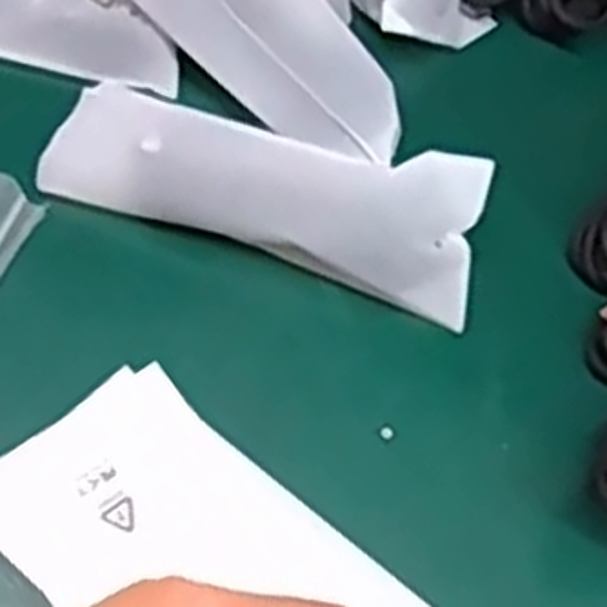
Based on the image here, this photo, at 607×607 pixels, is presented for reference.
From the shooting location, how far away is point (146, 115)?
0.459 meters

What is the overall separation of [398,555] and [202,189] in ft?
0.469

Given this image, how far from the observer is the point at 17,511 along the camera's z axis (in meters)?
0.399

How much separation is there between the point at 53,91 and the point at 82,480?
15.6cm

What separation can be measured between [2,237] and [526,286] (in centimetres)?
18.8

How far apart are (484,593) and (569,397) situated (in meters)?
0.073

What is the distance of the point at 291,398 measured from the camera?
1.409 feet

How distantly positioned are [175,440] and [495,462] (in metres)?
0.108

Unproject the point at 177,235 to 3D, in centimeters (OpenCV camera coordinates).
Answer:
(-4.6, -2.5, 45.4)

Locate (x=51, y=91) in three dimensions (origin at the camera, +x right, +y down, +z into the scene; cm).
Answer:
(-9.6, -8.1, 47.3)

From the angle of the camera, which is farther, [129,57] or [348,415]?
[129,57]

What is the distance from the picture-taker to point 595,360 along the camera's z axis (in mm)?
443

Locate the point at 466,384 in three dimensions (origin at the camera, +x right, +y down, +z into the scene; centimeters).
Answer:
(5.6, 2.8, 43.8)

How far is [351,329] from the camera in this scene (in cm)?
44.5

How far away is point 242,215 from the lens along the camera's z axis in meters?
0.447

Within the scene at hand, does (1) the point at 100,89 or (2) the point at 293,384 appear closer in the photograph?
(2) the point at 293,384

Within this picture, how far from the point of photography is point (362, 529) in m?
0.420

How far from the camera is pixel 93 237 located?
45.0cm

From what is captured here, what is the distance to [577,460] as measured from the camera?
1.414 feet

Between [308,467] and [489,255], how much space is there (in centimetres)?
10.5
